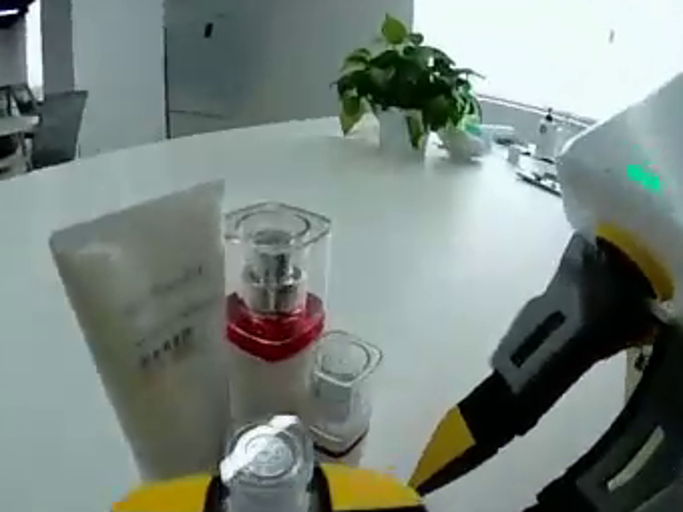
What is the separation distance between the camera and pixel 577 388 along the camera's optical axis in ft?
1.080

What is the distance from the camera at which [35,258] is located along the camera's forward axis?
442 mm

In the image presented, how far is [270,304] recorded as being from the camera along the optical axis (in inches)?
6.28

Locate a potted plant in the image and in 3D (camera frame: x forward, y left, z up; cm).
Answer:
(410, 81), at (100.1, -18.7, 43.7)

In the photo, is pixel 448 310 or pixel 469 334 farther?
pixel 448 310

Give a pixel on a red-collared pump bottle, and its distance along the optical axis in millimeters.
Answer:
[274, 308], 160 millimeters

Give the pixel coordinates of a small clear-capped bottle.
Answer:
(266, 484)

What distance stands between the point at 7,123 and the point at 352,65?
7.728ft

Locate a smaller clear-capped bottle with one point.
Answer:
(338,390)

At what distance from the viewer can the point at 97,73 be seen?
7.509 ft

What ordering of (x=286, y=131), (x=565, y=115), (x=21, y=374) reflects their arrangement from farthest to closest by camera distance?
(x=565, y=115)
(x=286, y=131)
(x=21, y=374)

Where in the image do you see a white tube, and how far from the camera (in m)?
(153,322), 0.112 m

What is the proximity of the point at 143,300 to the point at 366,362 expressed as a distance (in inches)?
3.46

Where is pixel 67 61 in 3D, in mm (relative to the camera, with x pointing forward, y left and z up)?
(2161, 1739, 1342)

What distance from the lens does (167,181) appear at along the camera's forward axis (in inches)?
30.02

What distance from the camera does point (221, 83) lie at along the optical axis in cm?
324.7

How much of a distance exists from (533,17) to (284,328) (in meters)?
2.497

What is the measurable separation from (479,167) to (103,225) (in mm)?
1120

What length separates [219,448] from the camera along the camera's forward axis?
0.155m

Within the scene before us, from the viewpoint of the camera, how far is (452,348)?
1.218 ft

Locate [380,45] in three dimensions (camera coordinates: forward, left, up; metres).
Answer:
(1.124, -0.134, 0.608)

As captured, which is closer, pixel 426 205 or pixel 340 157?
pixel 426 205
